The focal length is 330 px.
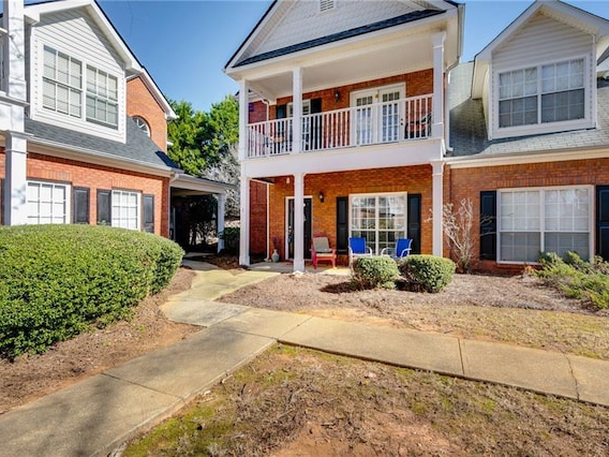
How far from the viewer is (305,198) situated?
40.4ft

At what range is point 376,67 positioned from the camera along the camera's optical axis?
34.9 feet

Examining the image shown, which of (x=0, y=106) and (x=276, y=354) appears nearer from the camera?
(x=276, y=354)

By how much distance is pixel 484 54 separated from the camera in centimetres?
1016

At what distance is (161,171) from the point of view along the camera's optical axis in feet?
36.9

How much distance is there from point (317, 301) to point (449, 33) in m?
7.92

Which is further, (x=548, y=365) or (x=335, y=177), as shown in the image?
(x=335, y=177)

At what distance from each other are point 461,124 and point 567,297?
671cm

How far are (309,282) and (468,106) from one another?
9.03 meters

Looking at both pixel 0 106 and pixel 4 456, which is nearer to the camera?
pixel 4 456

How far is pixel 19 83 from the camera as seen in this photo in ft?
20.6

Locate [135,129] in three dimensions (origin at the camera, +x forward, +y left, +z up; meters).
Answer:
(12.18, 6.23, 3.65)

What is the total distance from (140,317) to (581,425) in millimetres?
5481

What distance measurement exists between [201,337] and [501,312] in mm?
4948

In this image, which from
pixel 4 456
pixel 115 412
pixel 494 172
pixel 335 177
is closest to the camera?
pixel 4 456

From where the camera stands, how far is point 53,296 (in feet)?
12.8

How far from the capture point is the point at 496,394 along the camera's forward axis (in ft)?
10.1

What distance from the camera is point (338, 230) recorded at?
1161 cm

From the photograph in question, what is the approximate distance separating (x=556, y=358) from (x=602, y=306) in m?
3.01

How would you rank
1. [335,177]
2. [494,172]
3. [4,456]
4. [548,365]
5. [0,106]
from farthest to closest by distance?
1. [335,177]
2. [494,172]
3. [0,106]
4. [548,365]
5. [4,456]

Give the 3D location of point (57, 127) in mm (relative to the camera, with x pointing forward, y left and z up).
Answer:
(8808, 6598, 2701)

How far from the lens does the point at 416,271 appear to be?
23.2 feet

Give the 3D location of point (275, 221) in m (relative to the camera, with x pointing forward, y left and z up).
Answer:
(12.85, 1.15, 0.27)
